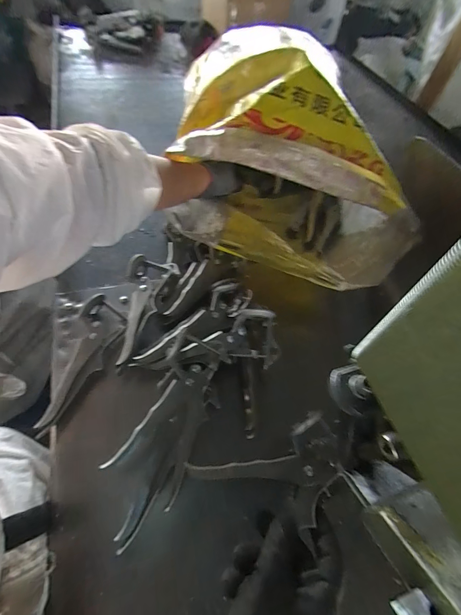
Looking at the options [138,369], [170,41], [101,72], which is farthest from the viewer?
[170,41]

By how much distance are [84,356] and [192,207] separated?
0.28 m

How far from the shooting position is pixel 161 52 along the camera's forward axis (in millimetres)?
1026

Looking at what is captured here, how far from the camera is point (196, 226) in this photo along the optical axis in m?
0.49

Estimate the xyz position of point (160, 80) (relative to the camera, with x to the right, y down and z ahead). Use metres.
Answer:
(-0.203, -0.659, 0.866)

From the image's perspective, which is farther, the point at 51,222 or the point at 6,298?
the point at 6,298

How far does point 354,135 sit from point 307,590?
0.44m

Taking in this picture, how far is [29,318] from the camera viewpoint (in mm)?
862

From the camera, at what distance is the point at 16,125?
21.3cm

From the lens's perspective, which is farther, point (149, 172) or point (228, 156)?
point (228, 156)

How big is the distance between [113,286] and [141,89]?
2.420ft

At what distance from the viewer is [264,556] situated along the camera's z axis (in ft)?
0.73

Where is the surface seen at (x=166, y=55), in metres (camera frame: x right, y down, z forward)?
(-0.222, -0.868, 1.023)

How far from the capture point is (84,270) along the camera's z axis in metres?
0.46

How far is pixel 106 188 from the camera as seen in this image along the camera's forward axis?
0.905ft

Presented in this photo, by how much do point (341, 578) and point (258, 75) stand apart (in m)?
0.54

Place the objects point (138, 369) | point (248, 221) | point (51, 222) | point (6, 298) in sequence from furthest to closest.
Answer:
1. point (6, 298)
2. point (248, 221)
3. point (138, 369)
4. point (51, 222)

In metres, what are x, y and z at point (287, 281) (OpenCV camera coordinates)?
(0.091, -0.042, 0.476)

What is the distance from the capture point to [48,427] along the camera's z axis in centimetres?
32.3

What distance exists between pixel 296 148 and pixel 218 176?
129 mm

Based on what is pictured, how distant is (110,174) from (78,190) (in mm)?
38

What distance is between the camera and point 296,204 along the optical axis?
0.57m
